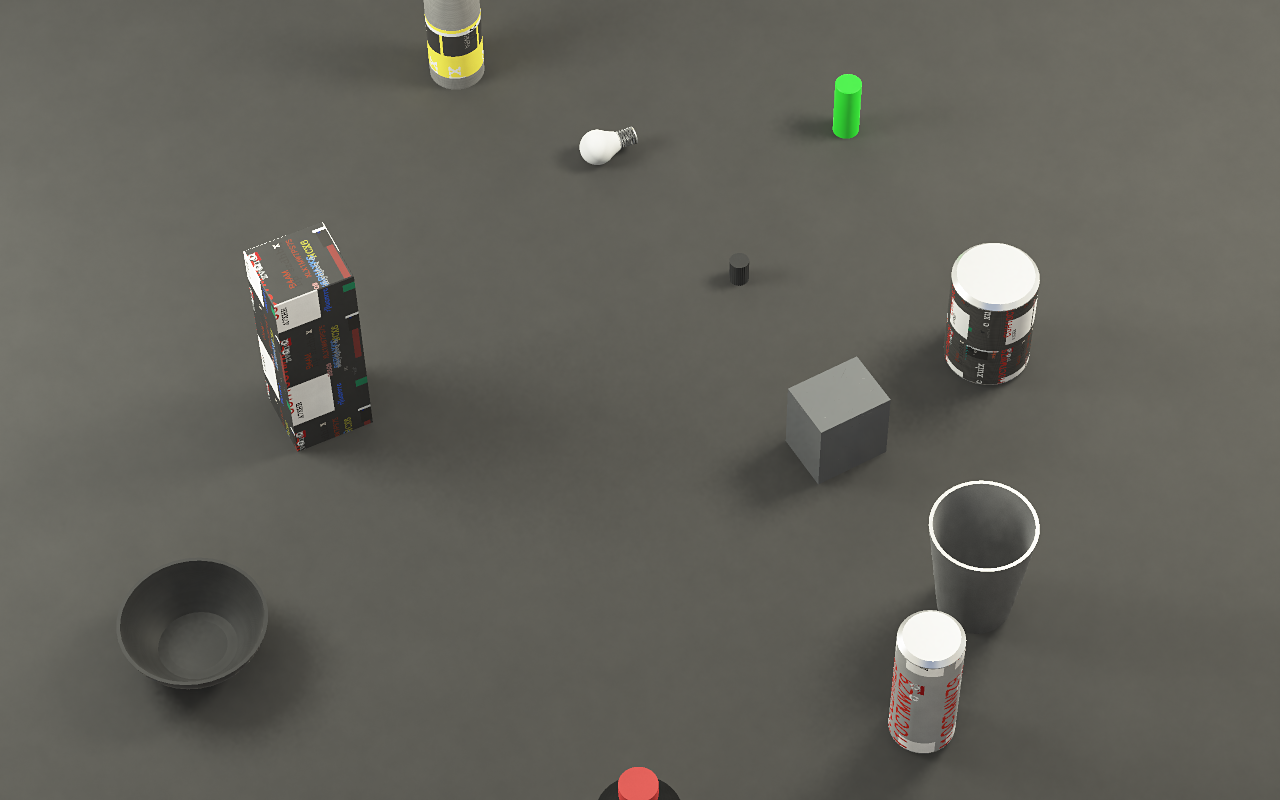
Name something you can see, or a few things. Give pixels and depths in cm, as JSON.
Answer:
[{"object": "box", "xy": [309, 335], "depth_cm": 261.2}, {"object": "cylinder", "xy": [847, 106], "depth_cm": 289.3}]

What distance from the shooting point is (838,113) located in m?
2.905

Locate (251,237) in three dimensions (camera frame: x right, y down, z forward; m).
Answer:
(-0.347, -0.145, 2.866)

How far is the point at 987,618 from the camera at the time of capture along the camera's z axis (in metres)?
2.583

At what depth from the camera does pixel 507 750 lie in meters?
2.544

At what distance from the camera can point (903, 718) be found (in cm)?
250.4

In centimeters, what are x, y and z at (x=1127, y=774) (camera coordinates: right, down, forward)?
(38.4, 29.5, 252.5)

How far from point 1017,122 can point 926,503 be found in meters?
0.439

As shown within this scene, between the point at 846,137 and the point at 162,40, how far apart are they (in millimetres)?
651

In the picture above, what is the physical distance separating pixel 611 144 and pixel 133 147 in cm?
43.9

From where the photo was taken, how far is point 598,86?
2971 millimetres

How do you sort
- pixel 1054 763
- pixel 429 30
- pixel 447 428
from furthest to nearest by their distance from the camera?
pixel 429 30, pixel 447 428, pixel 1054 763

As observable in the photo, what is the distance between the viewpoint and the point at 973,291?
2679 mm

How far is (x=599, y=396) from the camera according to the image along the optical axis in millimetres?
2755

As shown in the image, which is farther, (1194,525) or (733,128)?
(733,128)

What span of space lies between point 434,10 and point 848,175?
1.323 feet

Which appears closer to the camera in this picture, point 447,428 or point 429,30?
point 447,428

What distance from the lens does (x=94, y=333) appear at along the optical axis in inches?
110.32
